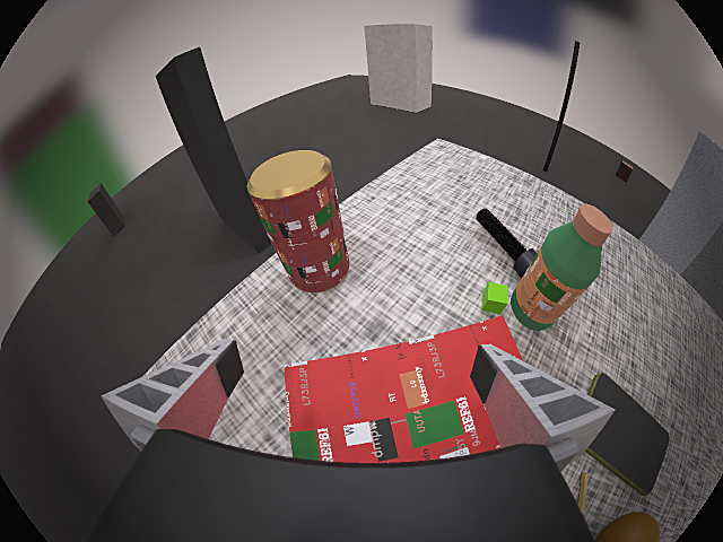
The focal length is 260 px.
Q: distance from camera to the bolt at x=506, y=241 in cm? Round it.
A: 25
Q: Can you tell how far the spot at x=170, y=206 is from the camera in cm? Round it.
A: 188
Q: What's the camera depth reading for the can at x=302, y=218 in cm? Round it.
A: 18
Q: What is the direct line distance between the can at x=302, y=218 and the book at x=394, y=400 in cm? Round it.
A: 15
